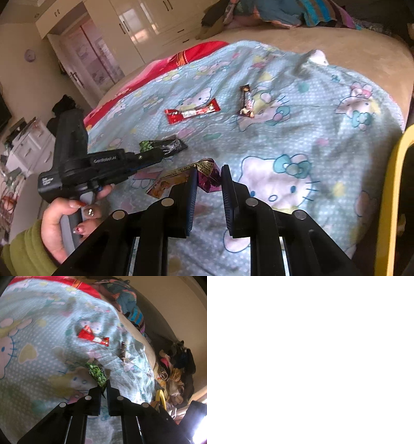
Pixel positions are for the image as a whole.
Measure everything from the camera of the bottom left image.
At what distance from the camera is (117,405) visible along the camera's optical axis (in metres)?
0.069

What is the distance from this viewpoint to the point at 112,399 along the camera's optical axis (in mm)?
76

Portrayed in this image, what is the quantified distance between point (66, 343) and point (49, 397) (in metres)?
0.100

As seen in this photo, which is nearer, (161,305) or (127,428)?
(127,428)

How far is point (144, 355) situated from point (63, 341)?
1.198 feet

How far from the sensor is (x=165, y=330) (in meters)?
1.197

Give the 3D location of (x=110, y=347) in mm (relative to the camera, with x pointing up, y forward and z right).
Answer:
(39, 259, 22)

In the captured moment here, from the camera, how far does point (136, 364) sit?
0.310 meters

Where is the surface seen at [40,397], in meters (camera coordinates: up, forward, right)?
(-0.044, 0.069, -0.075)

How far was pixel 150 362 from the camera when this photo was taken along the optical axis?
2.001 ft

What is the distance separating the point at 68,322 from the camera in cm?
15.2

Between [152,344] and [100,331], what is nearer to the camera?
[100,331]

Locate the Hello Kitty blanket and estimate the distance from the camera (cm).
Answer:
(38, 354), 8.3 cm

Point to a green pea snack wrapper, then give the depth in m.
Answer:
(98,374), 0.098 m

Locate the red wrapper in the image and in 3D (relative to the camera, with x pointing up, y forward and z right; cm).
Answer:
(93, 337), at (5.2, 18.5, -2.3)

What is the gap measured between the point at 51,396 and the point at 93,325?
0.724 ft

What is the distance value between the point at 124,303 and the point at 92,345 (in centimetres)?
87.8

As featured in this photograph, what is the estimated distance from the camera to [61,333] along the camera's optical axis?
0.134 meters

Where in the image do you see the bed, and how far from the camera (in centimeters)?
[53,351], 10.9 centimeters

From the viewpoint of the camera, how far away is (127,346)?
0.322 m

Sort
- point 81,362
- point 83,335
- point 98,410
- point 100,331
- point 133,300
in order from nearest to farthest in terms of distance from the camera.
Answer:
1. point 98,410
2. point 81,362
3. point 83,335
4. point 100,331
5. point 133,300
